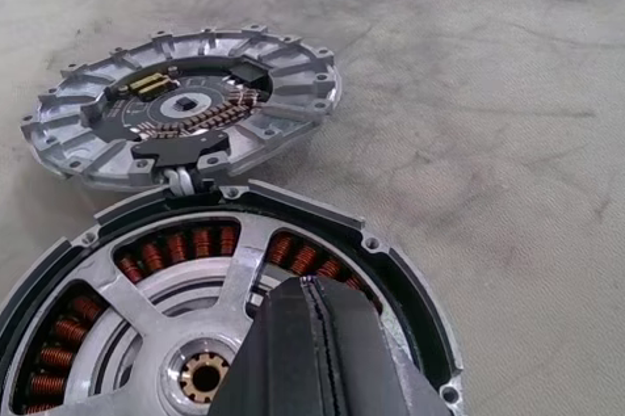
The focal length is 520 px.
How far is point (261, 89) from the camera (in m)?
0.158
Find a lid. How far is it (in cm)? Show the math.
Location: (177, 110)
Edge pixels: (41, 162), (331, 54)
Size in pixels = sqrt((331 - 41)**2 + (162 - 54)**2) = 309 px
Actual size ~ 8.9 cm
Distance from the camera = focal length * actual size / size in pixels = 520 * 8.9 / 309 = 15.0 cm
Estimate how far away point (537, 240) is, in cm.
13.3
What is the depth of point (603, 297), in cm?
12.4
